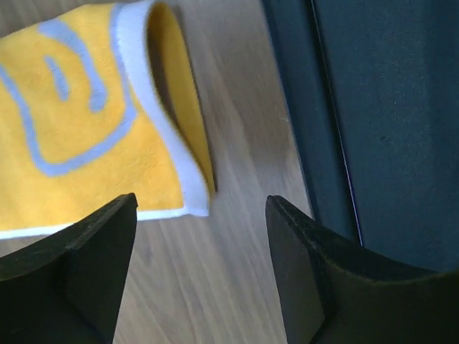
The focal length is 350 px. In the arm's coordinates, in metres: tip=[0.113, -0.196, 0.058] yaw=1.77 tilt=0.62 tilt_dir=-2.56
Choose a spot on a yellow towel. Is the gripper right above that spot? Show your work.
Yellow towel: pixel (48, 124)
Where the gripper would land: (226, 164)
Gap right in the picture ≈ -0.106 m
Gap up in the picture ≈ 0.020 m
Picture right, in the arm's axes = (cos(yaw), sin(yaw)) = (cos(1.77), sin(1.77)) = (-0.198, 0.980)
Picture up, in the arm's axes = (-sin(yaw), cos(yaw)) = (-0.980, -0.198)
Move = gap right × picture right + gap up × picture up = -0.106 × (-0.198, 0.980) + 0.020 × (-0.980, -0.198) = (0.001, -0.108) m
Target = tip + move = (0.113, -0.196) + (0.001, -0.108) = (0.114, -0.304) m
Length of the move = √(0.001² + (-0.108)²) = 0.108 m
Lined up (within 0.02 m)? 0.108 ≥ 0.02, so no
